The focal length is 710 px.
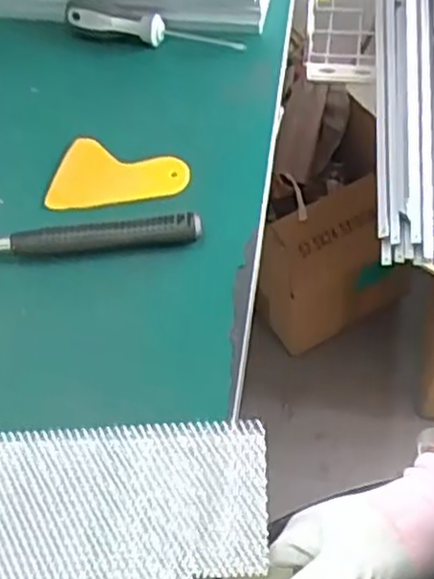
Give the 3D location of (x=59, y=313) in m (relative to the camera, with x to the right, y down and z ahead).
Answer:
(-0.114, 0.019, 0.529)

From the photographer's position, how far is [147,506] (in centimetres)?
40.2

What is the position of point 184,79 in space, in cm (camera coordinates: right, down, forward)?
(-2.6, -16.9, 63.3)

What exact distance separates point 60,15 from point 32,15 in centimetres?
3.1

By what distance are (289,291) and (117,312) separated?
0.72 metres

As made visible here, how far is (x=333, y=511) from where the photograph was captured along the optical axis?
40.1 cm

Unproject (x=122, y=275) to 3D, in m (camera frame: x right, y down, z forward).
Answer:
(-0.067, -0.008, 0.524)

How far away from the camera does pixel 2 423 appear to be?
54.5 cm

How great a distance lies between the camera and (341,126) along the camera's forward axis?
50.44 inches

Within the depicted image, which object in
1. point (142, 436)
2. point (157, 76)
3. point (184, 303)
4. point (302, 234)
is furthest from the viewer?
point (302, 234)

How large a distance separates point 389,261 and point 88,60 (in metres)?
0.34

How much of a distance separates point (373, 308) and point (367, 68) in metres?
0.51

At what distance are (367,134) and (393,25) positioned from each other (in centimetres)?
42.4

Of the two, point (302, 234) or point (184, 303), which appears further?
point (302, 234)

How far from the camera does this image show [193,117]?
2.074 ft

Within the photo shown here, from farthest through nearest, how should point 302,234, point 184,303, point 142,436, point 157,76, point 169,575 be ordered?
point 302,234 → point 157,76 → point 184,303 → point 142,436 → point 169,575

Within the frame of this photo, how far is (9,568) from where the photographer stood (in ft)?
1.27

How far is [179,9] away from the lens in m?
0.65

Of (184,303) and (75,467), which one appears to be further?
(184,303)

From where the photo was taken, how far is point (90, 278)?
0.52 meters

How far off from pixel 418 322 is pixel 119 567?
1.07 meters

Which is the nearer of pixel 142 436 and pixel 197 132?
pixel 142 436

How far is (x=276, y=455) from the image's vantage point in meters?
1.18
